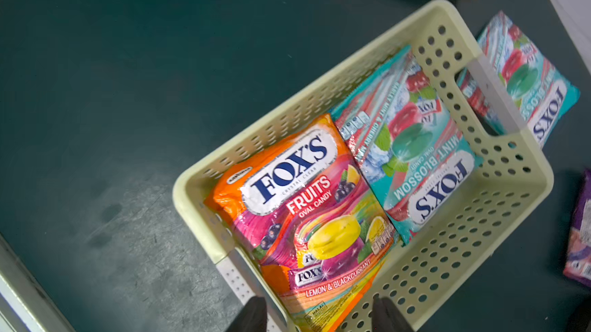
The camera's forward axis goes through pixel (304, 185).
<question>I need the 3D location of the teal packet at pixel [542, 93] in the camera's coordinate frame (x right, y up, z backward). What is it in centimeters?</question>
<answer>28.8, 10.4, -28.8</answer>
